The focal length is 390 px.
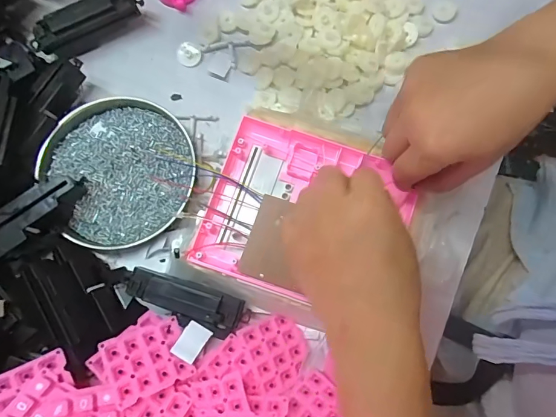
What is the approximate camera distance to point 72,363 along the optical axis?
315 millimetres

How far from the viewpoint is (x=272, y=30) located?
1.296 ft

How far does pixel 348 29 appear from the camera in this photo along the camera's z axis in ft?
1.250

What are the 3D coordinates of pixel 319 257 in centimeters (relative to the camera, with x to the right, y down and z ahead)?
(2.5, 2.9, 23.6)

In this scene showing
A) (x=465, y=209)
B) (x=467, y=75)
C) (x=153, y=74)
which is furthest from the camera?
(x=153, y=74)

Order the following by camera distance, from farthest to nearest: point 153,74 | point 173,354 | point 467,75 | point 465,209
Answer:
point 153,74 > point 465,209 > point 173,354 > point 467,75

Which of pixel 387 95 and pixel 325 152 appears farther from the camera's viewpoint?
pixel 387 95

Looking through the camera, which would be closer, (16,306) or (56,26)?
(16,306)

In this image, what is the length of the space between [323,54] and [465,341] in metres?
0.315

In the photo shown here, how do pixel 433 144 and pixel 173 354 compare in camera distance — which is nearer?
pixel 433 144

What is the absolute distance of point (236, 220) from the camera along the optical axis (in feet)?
1.091

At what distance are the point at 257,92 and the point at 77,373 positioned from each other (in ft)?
0.934

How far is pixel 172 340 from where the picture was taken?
33.0cm

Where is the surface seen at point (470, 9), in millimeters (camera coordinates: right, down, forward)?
(199, -206, 394)

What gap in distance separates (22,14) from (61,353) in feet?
1.089

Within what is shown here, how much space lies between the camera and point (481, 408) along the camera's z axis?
37.8 centimetres

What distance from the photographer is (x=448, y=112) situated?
0.750ft

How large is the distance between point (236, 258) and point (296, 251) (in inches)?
3.54

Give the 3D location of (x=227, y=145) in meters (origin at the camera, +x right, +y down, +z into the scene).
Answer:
(-0.048, -0.061, 0.384)

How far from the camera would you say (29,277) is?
344 mm

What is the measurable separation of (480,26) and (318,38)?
16.9 centimetres

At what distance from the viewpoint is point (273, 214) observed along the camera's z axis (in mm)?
332

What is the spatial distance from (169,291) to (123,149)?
0.137 meters
